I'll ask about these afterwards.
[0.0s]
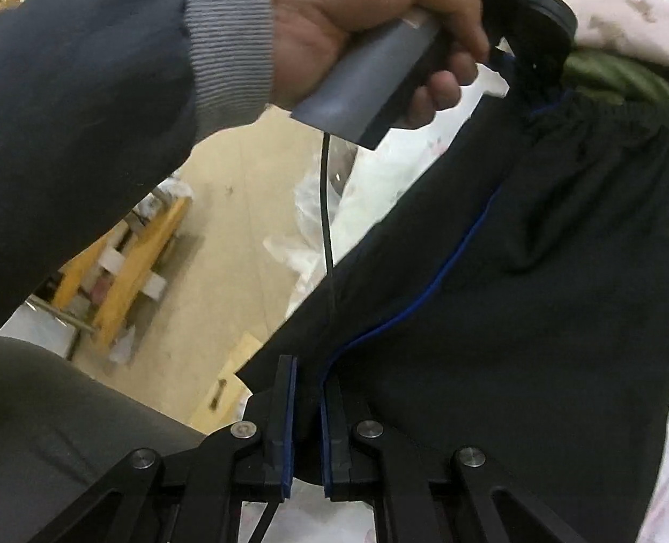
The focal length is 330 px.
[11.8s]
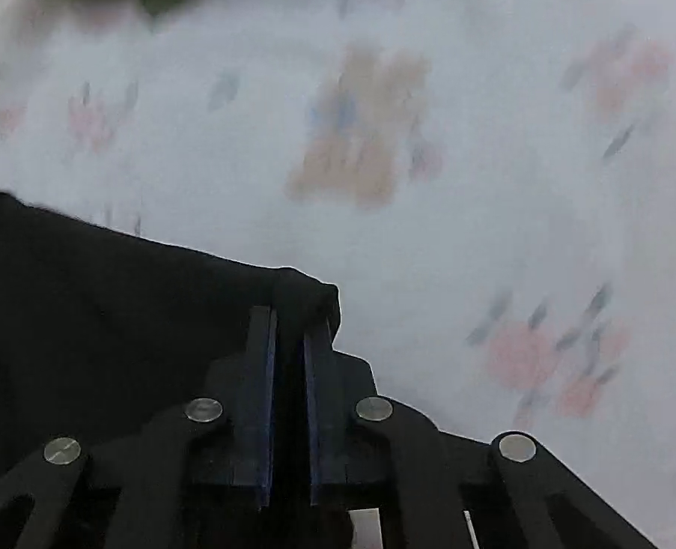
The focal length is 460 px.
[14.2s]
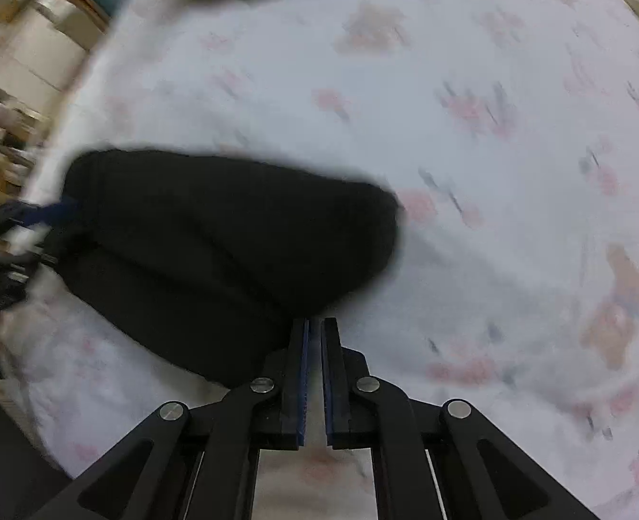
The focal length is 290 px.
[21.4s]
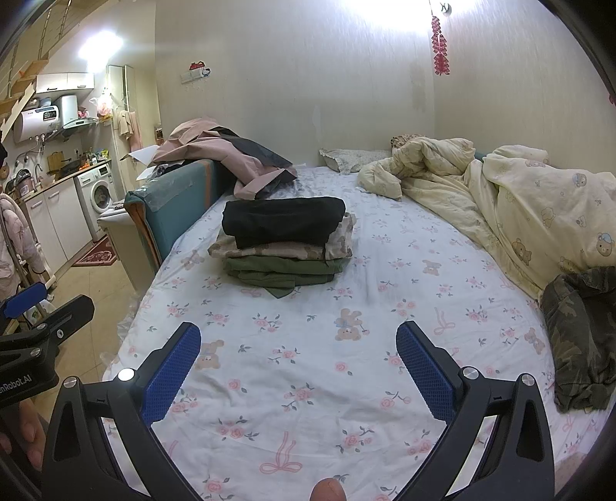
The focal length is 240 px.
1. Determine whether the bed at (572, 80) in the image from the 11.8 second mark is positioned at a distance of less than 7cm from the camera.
No
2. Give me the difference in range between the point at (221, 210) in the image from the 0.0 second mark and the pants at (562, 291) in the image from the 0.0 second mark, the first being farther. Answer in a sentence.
The gap is 122.3cm.
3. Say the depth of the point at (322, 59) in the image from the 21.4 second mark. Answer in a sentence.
It's about 117.1cm away.
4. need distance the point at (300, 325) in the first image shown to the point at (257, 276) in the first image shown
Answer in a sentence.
They're about 90.5cm apart.
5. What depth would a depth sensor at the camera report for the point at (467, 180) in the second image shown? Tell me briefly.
Roughly 16.1cm.
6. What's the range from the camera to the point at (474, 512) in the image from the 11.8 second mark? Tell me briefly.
7.5cm or so.
